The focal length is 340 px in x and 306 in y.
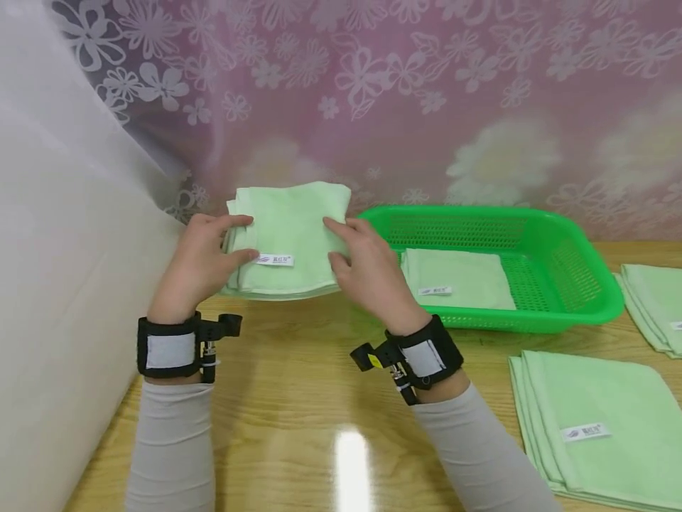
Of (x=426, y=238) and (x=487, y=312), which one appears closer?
(x=487, y=312)

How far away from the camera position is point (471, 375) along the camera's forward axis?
19.40 inches

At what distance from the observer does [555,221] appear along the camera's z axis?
1.953 feet

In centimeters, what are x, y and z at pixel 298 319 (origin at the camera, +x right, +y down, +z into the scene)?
(-7.3, 12.1, 58.9)

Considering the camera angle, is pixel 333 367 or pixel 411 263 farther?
pixel 411 263

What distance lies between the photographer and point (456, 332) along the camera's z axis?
544 mm

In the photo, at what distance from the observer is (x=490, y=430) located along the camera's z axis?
31.1 cm

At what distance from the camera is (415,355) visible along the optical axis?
31.0cm

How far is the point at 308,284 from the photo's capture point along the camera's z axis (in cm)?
43.0

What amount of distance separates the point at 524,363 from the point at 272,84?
54.5 centimetres

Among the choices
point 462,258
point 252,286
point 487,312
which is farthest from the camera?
point 462,258

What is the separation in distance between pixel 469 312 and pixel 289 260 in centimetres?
27.5

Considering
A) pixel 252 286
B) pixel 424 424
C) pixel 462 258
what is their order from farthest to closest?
pixel 462 258 → pixel 252 286 → pixel 424 424

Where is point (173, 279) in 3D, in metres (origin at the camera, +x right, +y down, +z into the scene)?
(-0.164, 0.026, 0.329)

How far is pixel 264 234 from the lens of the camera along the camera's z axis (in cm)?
46.1

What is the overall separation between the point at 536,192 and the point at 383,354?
18.55 inches

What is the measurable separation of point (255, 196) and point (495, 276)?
16.73 inches

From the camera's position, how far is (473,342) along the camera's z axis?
531mm

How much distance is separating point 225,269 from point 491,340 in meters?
0.41

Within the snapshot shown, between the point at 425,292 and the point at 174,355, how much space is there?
0.41 m

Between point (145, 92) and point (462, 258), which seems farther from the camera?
point (462, 258)

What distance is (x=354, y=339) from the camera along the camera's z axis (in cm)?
54.9

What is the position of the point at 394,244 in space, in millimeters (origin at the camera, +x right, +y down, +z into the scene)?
(108, -25, 689)
